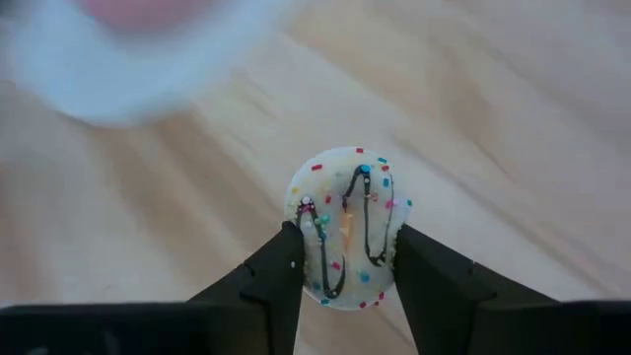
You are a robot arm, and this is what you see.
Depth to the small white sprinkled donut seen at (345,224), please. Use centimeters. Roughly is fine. Estimated at 10 centimeters.
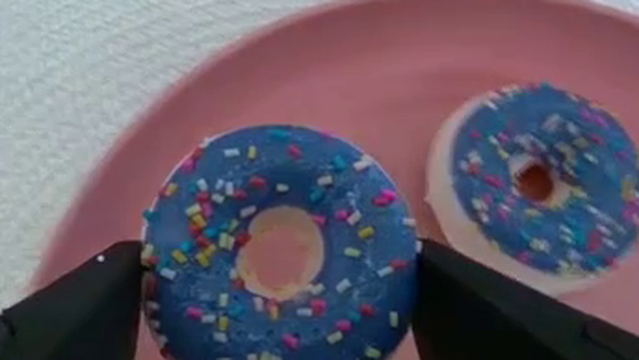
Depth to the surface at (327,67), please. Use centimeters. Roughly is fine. Estimated at 15 centimeters.
